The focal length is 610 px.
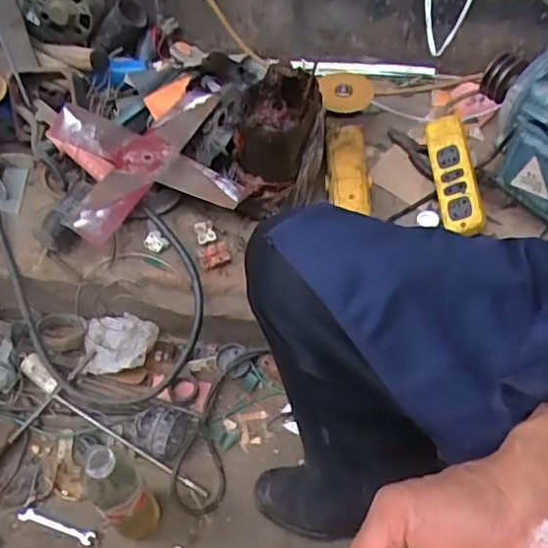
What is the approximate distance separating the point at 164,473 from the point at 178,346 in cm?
20.9

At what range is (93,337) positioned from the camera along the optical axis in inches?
38.41

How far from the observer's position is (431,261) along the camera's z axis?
0.468 meters

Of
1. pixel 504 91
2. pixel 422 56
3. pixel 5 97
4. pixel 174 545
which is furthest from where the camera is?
pixel 422 56

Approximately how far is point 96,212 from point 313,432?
1.444 ft

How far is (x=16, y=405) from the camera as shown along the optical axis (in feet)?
3.096

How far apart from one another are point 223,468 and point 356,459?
29.7 centimetres

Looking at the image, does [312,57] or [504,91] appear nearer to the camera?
[504,91]

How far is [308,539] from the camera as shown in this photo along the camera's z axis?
81.8 centimetres

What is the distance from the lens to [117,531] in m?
0.808

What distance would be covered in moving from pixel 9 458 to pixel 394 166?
752 millimetres

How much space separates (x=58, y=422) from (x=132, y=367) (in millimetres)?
140

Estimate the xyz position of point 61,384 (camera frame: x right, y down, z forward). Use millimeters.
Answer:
(-326, 170, 931)

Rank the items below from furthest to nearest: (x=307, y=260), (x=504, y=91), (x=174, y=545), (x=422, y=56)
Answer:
(x=422, y=56) > (x=504, y=91) > (x=174, y=545) > (x=307, y=260)

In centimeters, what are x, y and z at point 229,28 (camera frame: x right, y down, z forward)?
(-9.1, -50.1, 123.6)

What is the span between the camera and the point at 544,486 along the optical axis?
284mm

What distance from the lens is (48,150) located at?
3.219 feet

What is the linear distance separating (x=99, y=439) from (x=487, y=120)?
0.808 metres

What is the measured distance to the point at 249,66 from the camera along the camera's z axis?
1.198m

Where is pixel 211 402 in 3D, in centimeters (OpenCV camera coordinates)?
(-9.8, 20.2, 95.2)

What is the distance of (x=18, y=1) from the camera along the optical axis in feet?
4.028

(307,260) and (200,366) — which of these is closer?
(307,260)
